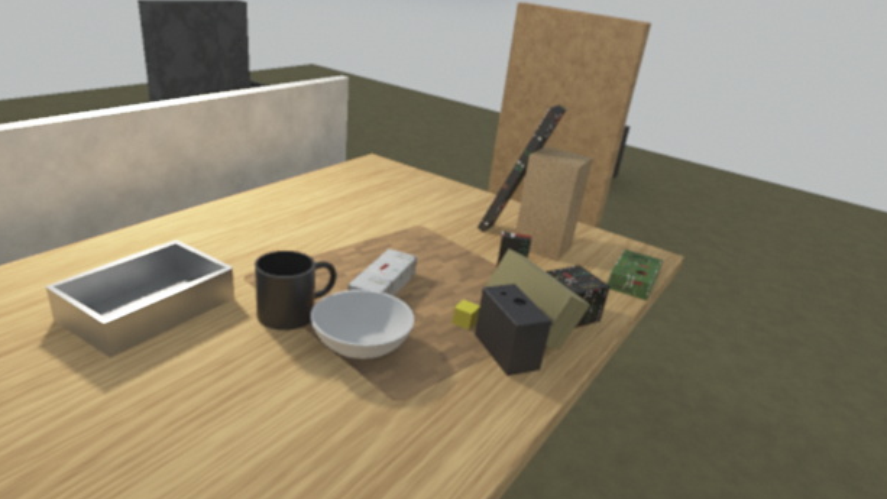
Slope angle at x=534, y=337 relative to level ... 90 deg
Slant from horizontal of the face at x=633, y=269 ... 3 deg
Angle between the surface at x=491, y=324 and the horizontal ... 90 deg
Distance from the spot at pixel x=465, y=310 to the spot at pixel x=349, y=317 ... 0.155 m
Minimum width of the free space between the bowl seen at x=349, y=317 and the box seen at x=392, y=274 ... 0.018 m
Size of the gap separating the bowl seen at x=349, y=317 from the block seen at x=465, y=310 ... 0.074 m
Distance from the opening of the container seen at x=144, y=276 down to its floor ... 0.043 m
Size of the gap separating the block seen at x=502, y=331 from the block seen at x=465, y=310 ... 0.013 m
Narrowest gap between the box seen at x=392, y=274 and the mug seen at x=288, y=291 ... 0.017 m
